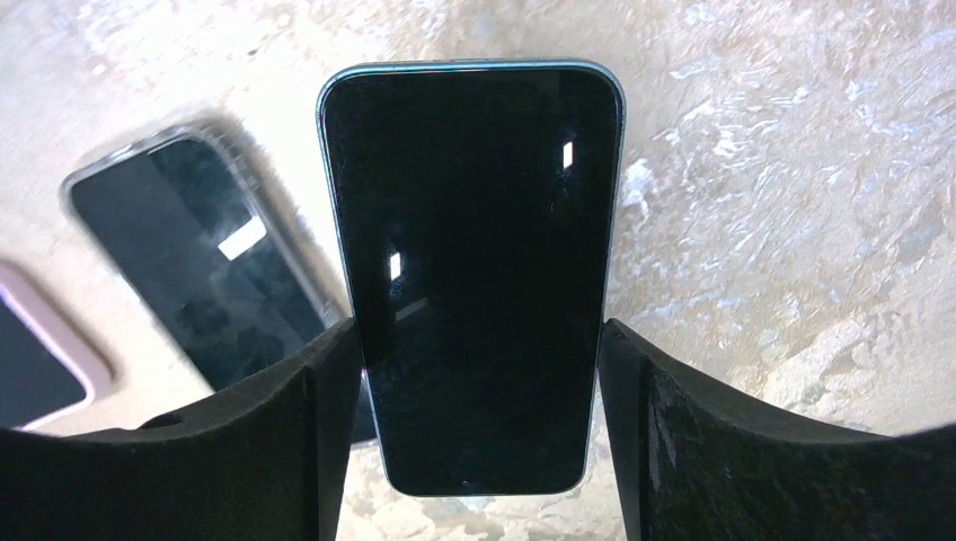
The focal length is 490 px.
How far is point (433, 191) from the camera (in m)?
0.119
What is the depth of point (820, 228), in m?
0.167
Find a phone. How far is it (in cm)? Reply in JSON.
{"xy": [472, 145], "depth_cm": 11.4}
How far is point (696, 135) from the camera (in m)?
0.157
